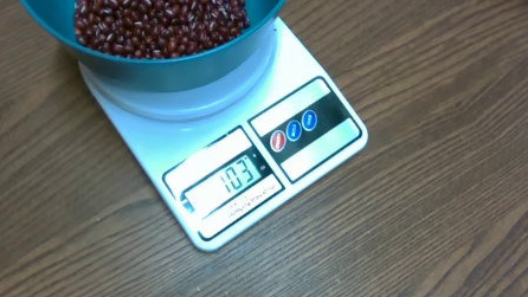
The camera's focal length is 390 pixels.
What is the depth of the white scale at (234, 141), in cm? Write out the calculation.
Real span ~ 15.1 cm
Opposite edges: (140, 163), (306, 48)
Apparent span = sqrt((306 - 140)**2 + (163 - 48)**2) = 202 px
Depth = focal length * real span / apparent span = 390 * 15.1 / 202 = 29.2 cm
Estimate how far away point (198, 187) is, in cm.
26.4
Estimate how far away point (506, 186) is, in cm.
29.0
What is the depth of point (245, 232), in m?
0.276
